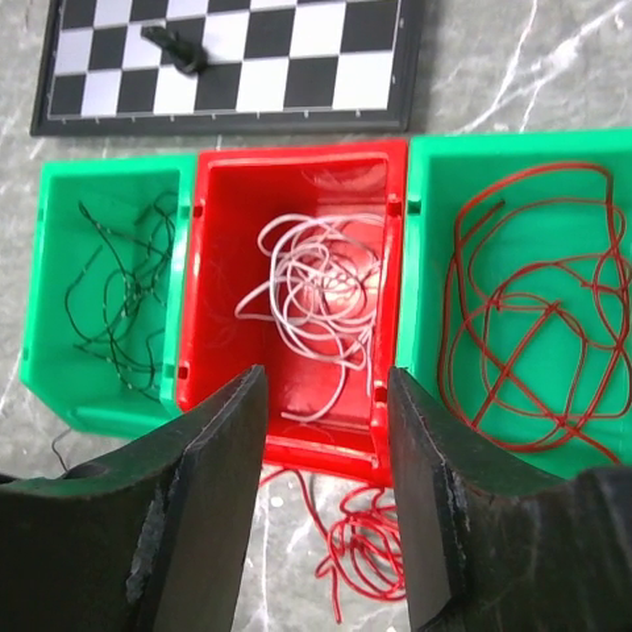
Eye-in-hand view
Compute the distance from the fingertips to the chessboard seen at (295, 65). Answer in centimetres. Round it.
roughly 26cm
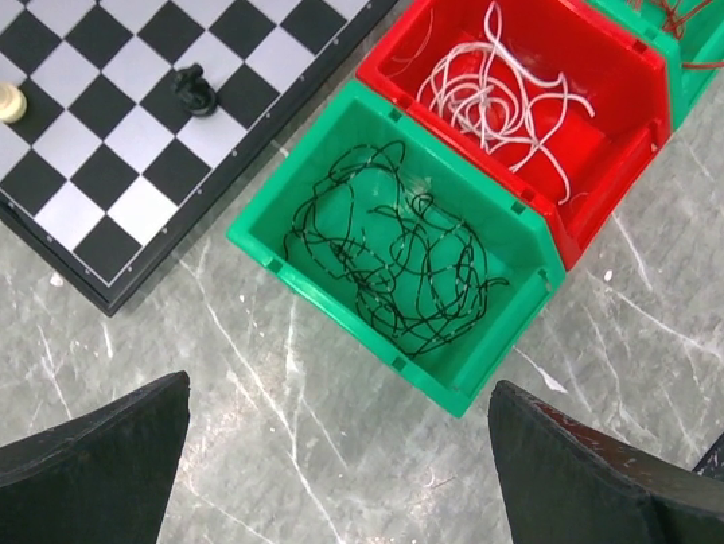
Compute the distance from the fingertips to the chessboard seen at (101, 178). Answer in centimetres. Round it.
roughly 30cm
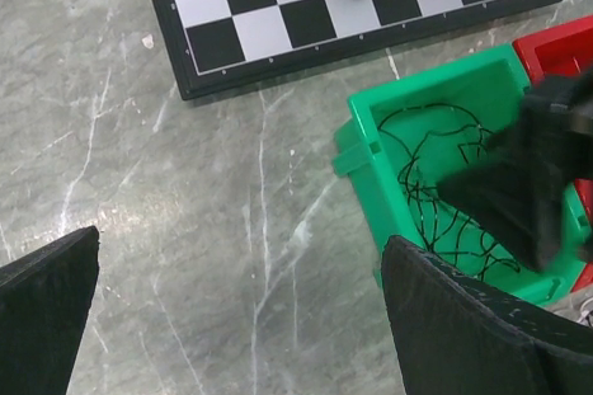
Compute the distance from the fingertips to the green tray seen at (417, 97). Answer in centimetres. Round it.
roughly 23cm
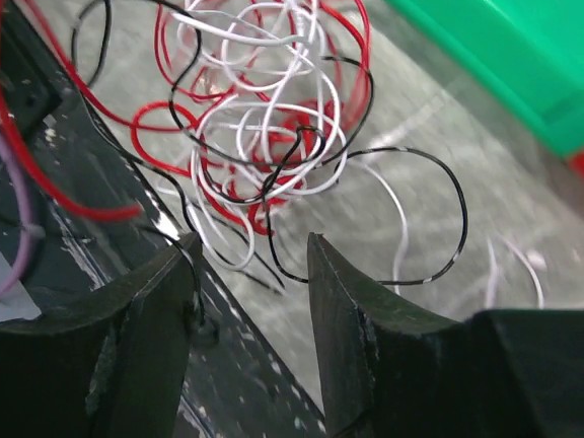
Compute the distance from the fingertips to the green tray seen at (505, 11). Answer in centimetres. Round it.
roughly 12cm
